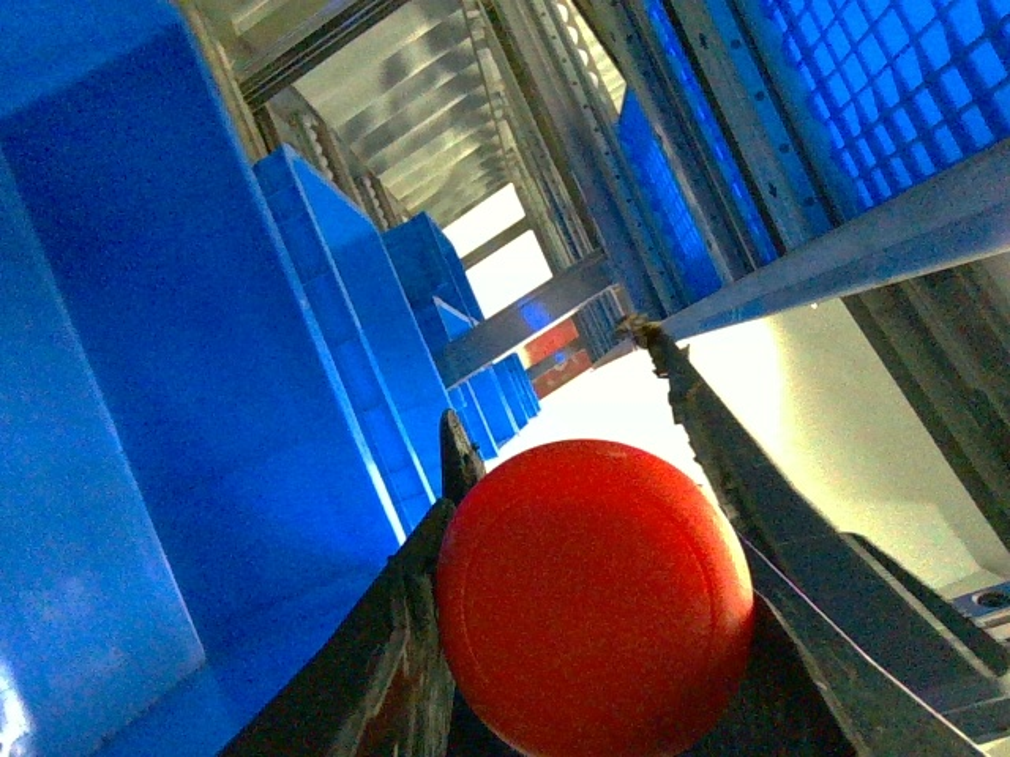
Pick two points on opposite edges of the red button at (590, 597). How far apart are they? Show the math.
Real span ≈ 3.7 cm
Edges: (436, 597), (753, 597)
Span in pixels = 753 − 436 = 317 px
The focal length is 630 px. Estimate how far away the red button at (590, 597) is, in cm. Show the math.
Distance from the camera = focal length × real span / span in pixels = 630 × 3.7 / 317 = 7.4 cm
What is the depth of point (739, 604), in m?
0.071
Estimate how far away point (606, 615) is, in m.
0.069
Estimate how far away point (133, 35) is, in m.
0.464
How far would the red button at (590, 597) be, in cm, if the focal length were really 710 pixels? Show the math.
Distance from the camera = focal length × real span / span in pixels = 710 × 3.7 / 317 = 8.3 cm
